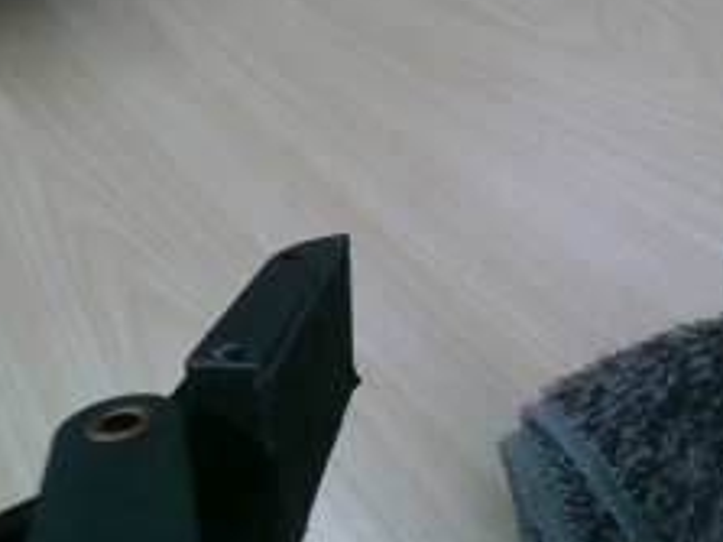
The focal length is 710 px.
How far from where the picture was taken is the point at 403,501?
6.32 inches

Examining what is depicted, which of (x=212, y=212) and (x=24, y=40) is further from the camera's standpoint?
(x=24, y=40)

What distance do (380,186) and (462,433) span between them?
0.085 meters

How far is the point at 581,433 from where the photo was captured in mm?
143

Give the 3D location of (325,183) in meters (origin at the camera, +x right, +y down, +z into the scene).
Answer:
(-0.010, -0.028, 0.227)

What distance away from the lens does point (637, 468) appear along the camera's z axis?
13.5 cm

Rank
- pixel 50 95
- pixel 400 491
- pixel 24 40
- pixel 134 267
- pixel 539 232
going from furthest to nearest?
pixel 24 40 → pixel 50 95 → pixel 134 267 → pixel 539 232 → pixel 400 491

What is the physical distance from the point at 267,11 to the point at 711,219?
0.204 metres

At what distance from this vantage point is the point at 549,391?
161 mm

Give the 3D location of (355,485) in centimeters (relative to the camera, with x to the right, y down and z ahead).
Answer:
(-0.1, 4.9, 16.6)

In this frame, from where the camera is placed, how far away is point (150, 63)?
301mm

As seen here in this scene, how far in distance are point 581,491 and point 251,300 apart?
0.088 meters

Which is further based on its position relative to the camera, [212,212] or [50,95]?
[50,95]

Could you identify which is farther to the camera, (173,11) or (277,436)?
(173,11)

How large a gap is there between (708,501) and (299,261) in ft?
0.304

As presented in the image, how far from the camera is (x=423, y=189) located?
212mm

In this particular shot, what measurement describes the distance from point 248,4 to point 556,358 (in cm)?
21.4

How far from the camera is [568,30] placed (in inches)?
9.13

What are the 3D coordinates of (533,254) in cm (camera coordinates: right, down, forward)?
(4.6, -0.4, 18.5)

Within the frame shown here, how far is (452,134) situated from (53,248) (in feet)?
0.449

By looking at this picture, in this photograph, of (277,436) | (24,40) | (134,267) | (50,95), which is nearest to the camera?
(277,436)

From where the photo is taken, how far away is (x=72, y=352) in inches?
8.66

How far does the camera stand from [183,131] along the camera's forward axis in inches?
10.49
